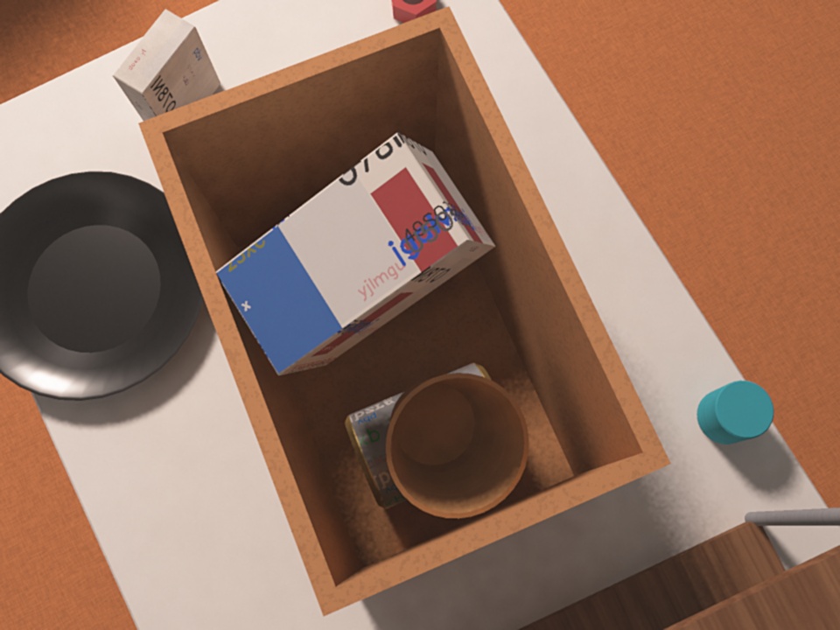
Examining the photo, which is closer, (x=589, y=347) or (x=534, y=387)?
(x=589, y=347)

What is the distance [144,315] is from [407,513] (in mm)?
265

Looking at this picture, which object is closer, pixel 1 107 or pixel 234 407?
pixel 234 407

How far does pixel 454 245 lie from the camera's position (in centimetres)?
45.2

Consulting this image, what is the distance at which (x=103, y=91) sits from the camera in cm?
76.1

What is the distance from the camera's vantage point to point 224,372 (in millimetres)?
702

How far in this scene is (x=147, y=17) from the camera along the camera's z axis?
1.748m

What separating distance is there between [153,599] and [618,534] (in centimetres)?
35.8

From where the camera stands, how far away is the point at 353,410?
0.691m

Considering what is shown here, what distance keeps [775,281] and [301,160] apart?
1244mm

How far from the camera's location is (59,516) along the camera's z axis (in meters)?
1.516

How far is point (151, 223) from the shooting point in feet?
2.363

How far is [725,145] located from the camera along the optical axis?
5.514 feet

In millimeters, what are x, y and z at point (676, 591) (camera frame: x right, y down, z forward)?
(191, 205, 647)

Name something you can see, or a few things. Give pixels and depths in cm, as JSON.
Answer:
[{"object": "box", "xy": [353, 256], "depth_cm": 46.8}, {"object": "cylinder", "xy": [735, 412], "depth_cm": 64.7}]

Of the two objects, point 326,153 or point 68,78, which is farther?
point 68,78

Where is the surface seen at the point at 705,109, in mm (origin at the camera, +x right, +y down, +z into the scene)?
(557, -400, 1699)

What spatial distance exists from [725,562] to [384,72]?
0.434 meters
